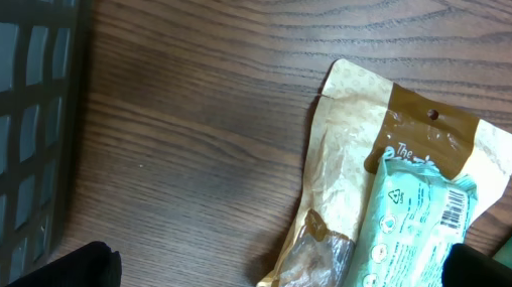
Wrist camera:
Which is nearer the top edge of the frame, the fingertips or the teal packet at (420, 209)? The teal packet at (420, 209)
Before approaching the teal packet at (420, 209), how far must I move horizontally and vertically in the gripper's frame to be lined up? 0.095 m to the right; 0.054 m down
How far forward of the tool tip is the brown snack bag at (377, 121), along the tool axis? About 0.129 m
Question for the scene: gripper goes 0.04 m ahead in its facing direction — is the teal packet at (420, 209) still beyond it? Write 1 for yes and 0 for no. 1
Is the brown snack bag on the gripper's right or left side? Right
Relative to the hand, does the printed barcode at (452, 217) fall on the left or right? Right
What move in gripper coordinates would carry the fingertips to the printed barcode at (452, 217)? 0.119 m to the right; 0.063 m down; 0.100 m forward
